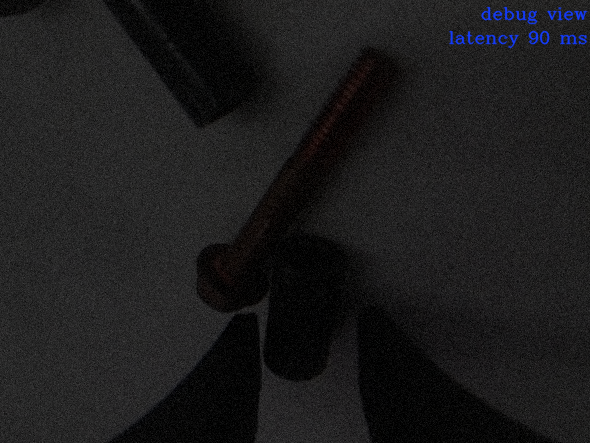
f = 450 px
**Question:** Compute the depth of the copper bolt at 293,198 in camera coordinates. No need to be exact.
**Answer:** 0.10 meters

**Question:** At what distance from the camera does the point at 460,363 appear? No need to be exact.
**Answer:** 0.11 meters

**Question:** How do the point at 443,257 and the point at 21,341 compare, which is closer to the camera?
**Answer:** The point at 443,257

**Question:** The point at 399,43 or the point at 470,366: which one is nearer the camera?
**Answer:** The point at 399,43

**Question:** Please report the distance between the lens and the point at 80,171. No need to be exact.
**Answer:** 0.13 meters

